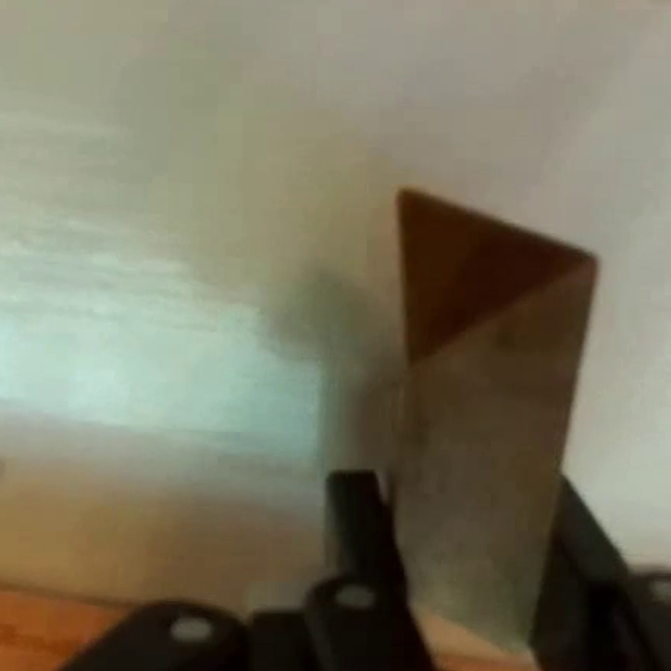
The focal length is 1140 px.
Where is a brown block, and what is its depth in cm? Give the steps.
Pixel: (490, 409)
Opposite edges: (394, 408), (566, 438)
Size in pixels = √((566 - 394)² + (438 - 408)²) = 175 px
Actual size ≈ 2.2 cm
Depth = focal length × actual size / size in pixels = 1140 × 2.2 / 175 = 14.3 cm
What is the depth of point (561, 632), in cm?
14.6
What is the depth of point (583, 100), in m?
0.143
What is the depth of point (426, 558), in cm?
15.3
